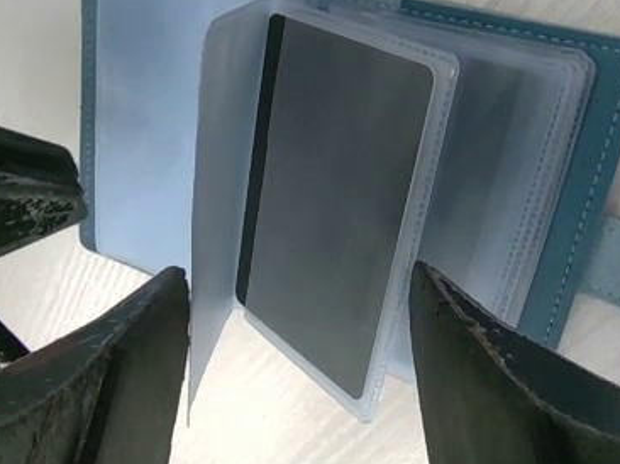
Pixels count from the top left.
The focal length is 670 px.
In order to align with the grey credit card at pixel <343, 193>, should the arm translate left or right? -> right
